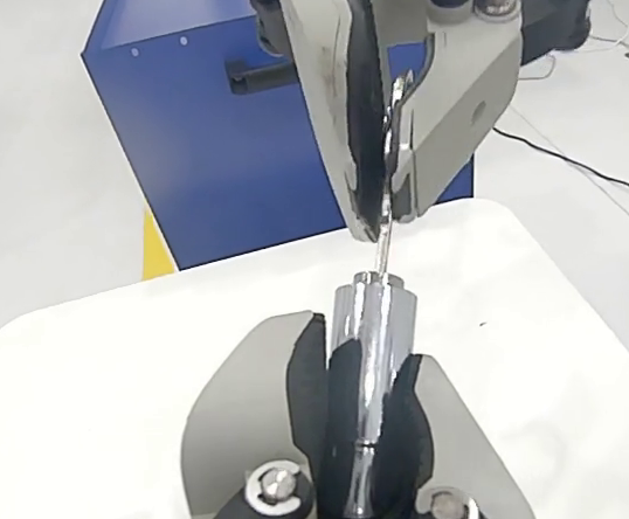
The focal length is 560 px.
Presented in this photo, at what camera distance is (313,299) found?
0.576m

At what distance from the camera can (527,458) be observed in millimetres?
384

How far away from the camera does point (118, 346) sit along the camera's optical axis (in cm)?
57.7

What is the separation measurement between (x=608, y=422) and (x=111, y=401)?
0.429m

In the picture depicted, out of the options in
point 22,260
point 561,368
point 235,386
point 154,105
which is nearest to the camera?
point 235,386

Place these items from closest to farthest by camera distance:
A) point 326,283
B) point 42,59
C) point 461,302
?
point 461,302 → point 326,283 → point 42,59

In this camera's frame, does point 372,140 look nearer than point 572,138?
Yes

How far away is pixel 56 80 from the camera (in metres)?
3.222

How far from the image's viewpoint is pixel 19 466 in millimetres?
473

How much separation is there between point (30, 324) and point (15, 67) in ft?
11.161

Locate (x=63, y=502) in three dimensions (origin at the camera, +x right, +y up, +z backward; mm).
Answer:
(-203, -192, -435)

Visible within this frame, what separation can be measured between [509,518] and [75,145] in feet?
8.931

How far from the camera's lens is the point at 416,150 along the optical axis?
4.53 inches

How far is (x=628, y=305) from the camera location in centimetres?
128.7

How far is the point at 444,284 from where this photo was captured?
55.5 cm

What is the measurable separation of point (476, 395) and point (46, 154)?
2.491m

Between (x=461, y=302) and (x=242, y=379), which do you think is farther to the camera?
(x=461, y=302)

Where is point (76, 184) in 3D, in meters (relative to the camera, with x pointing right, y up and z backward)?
(-0.896, 0.277, -2.267)

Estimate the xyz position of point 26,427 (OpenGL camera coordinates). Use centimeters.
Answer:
(-26.4, -15.1, -50.9)

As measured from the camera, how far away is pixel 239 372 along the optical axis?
0.103 meters

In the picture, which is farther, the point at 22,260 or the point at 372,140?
the point at 22,260

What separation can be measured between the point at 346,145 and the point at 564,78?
2476 millimetres

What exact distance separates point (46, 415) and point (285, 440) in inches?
19.70
